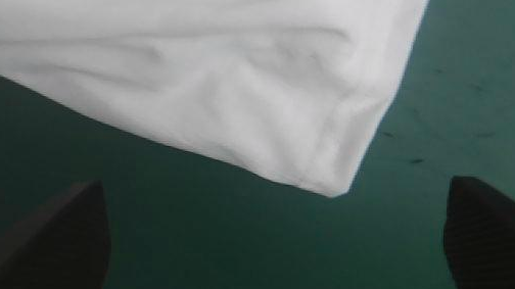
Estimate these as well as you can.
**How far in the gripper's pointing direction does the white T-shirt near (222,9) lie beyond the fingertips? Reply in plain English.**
Estimated 8.6 cm.

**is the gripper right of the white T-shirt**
Yes.

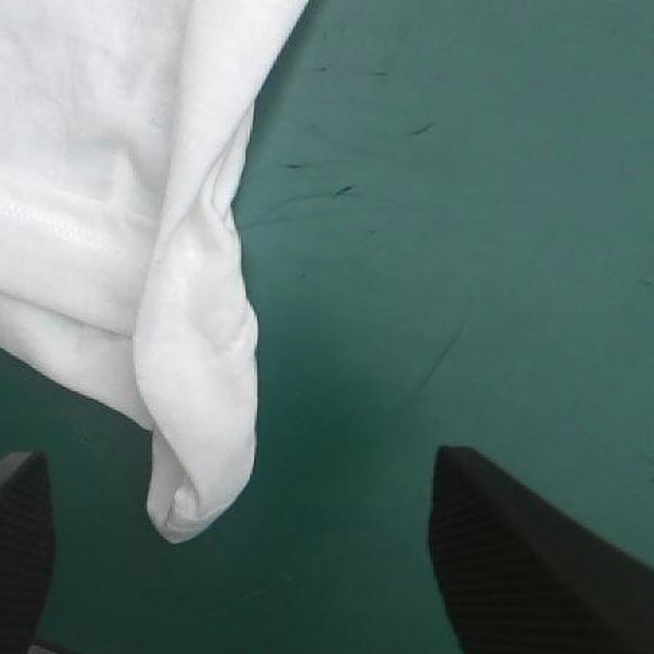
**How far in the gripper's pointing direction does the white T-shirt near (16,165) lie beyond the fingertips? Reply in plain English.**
Estimated 14.2 cm.

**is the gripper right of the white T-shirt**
Yes.

